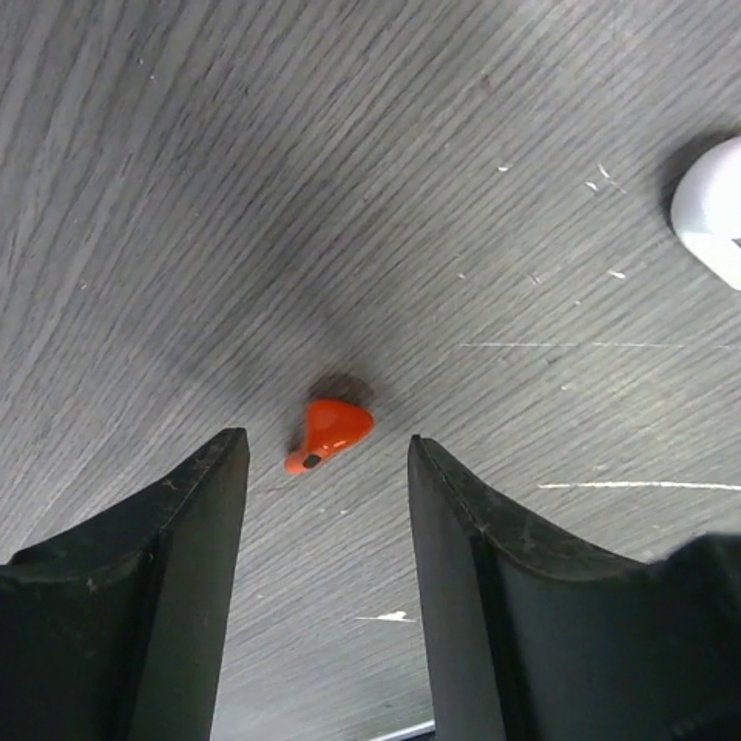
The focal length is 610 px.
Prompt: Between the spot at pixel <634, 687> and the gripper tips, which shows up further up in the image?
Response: the gripper tips

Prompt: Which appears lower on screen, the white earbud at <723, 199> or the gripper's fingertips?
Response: the gripper's fingertips

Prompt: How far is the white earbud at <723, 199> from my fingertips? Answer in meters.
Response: 0.095

